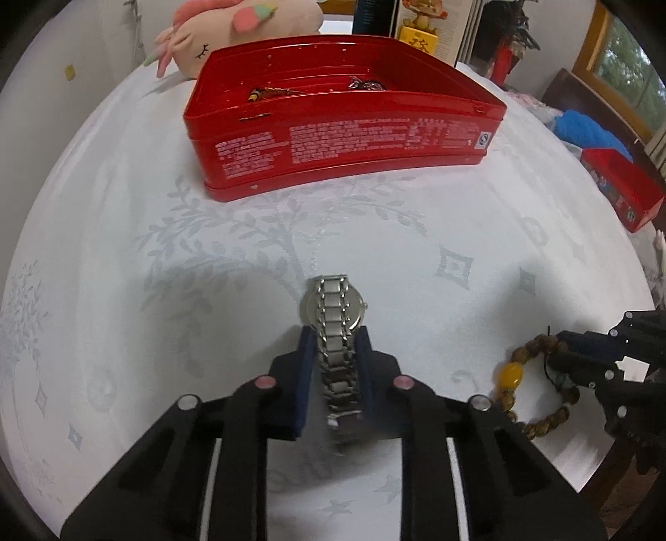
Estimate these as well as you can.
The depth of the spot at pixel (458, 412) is 7 centimeters.
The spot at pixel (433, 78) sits 21 centimeters from the camera.
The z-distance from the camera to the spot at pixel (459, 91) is 19 centimeters.
